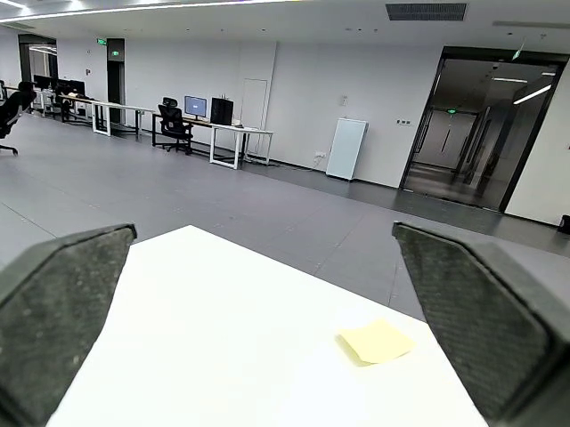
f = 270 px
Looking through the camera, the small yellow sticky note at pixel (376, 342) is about 334 mm away.
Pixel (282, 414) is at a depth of 234 mm.
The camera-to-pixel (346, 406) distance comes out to 251 mm.
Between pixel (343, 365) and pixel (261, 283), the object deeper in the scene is pixel (261, 283).
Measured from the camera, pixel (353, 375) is 285 mm away.
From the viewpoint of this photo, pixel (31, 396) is 51 mm away.
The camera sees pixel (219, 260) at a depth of 460 mm.
